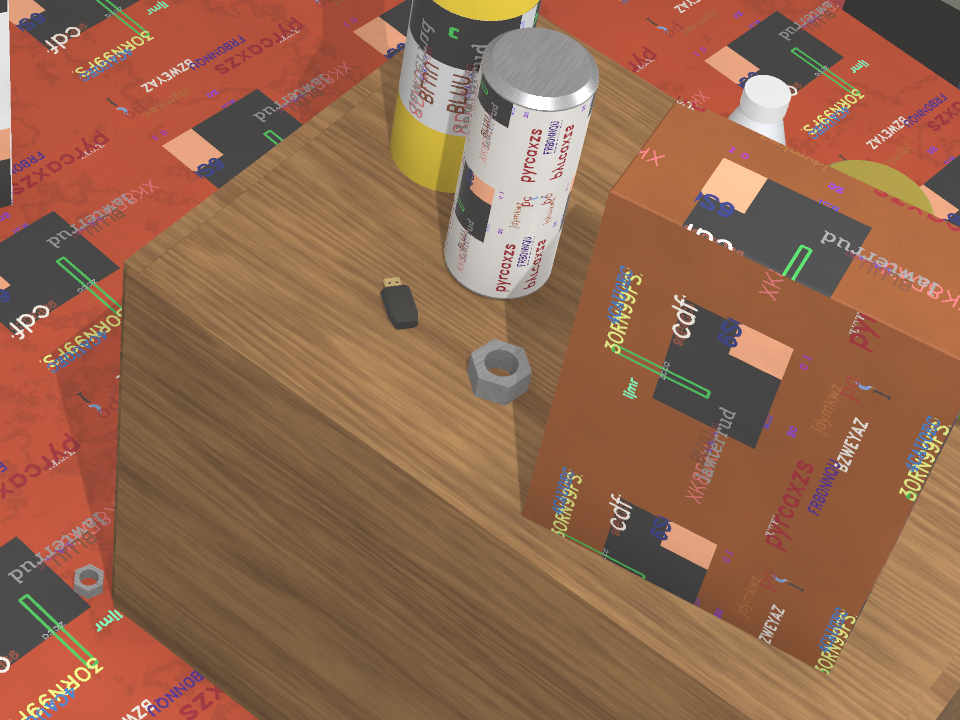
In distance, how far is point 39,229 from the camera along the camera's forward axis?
1455mm

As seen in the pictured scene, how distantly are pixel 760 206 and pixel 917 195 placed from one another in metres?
0.18

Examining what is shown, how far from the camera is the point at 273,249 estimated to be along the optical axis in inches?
42.81

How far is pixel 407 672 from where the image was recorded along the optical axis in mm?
1116

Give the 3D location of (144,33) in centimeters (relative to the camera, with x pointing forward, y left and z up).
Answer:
(158.6, 23.5, 22.9)

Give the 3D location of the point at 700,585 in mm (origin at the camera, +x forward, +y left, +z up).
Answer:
(978, -95, -98)

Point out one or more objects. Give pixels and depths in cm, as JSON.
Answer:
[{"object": "box", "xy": [753, 381], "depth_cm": 87.8}, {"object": "plug", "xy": [399, 304], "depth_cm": 106.7}]

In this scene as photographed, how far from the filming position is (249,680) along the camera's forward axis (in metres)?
1.23

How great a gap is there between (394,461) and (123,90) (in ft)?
2.01

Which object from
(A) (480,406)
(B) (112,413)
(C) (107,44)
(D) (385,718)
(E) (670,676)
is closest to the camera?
(E) (670,676)

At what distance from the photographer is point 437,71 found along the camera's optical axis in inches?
42.18

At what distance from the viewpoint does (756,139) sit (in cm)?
87.7

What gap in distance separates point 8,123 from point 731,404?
66.8 centimetres

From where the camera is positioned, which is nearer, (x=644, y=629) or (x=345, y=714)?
(x=644, y=629)

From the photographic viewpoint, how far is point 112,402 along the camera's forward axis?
1374 millimetres

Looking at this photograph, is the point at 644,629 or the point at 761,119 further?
the point at 761,119

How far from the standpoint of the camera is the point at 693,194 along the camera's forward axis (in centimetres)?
85.2

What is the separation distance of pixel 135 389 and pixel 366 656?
0.18 m
